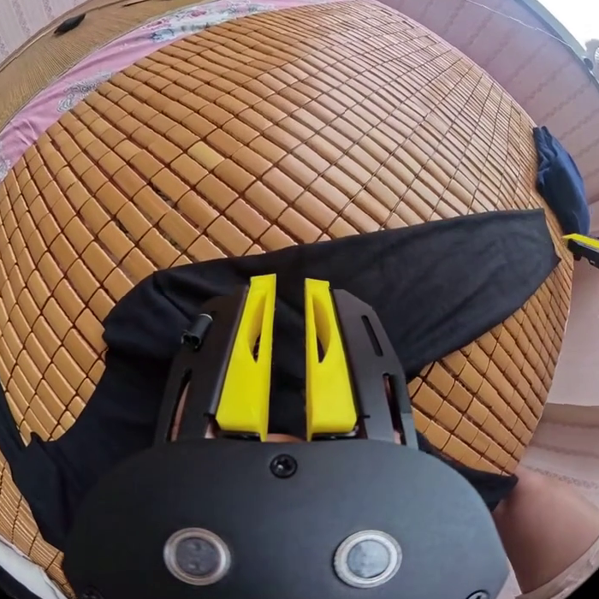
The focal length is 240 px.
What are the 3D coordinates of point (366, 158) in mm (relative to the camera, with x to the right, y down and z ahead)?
(74, -150, 226)

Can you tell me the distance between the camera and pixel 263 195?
19.8 cm

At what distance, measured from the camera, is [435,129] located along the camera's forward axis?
10.33 inches

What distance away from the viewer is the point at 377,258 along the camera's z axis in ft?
0.658

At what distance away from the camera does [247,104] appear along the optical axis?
0.211 meters

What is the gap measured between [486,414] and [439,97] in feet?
1.617

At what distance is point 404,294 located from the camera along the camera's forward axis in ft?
0.652

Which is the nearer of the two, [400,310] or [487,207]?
[400,310]

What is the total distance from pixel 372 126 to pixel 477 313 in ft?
0.811

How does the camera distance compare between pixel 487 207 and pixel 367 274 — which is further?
pixel 487 207

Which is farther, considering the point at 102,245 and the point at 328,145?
the point at 328,145

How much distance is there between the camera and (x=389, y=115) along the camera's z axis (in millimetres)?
249

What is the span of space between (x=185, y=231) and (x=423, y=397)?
0.258 m

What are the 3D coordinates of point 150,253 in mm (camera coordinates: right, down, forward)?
(-123, -36, 173)

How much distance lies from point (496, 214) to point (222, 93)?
38.4cm

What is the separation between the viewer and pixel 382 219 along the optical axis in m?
0.217

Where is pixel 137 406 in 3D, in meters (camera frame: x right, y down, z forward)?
(-0.125, 0.087, 0.153)

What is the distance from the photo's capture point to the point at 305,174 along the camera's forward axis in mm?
209

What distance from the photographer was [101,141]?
0.173 meters

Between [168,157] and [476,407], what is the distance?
41.3cm

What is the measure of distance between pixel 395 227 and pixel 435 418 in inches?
7.60
